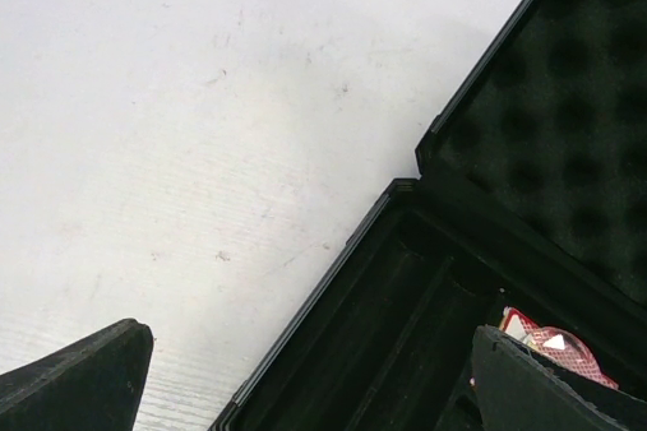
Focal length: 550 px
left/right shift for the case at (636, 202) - right 20.0cm
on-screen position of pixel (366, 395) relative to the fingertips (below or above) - below
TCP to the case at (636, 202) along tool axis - 17.6cm
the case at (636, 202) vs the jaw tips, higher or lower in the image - higher
